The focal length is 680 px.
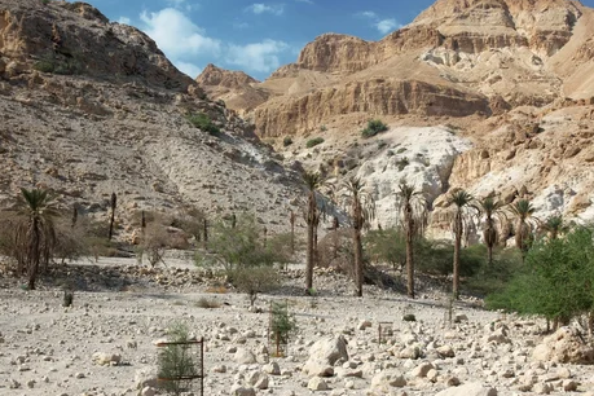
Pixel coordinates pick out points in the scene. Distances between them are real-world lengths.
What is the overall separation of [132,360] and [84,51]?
68890 mm

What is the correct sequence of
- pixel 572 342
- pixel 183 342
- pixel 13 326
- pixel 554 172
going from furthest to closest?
pixel 554 172
pixel 13 326
pixel 572 342
pixel 183 342

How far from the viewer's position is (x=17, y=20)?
7306cm

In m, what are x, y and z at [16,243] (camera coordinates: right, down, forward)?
(-11.57, 1.89, 27.67)

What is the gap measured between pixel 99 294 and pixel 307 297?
30.9 ft

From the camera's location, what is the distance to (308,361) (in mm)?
12374

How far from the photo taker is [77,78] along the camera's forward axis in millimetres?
70524

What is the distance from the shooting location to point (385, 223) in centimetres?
7969

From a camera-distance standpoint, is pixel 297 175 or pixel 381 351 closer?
pixel 381 351

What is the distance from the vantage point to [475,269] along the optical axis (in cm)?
4306

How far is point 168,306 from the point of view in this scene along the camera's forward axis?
24829 millimetres

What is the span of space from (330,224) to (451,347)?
44890 mm

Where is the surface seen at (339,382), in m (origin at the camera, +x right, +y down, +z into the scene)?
(0.69, 2.99, 11.05)

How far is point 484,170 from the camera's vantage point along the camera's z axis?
77631mm

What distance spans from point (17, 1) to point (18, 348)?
7342 cm

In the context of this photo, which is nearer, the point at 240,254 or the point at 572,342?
the point at 572,342

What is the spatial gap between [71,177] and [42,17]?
33726 mm

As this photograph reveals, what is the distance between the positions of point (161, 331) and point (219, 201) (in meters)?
37.4

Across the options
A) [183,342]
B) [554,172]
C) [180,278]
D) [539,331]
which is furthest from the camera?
[554,172]

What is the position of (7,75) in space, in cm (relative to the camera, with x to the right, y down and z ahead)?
(-2763, -1166, 6431)

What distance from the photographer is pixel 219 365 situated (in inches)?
491

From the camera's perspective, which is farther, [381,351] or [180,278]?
[180,278]

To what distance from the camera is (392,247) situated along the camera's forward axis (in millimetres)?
43006
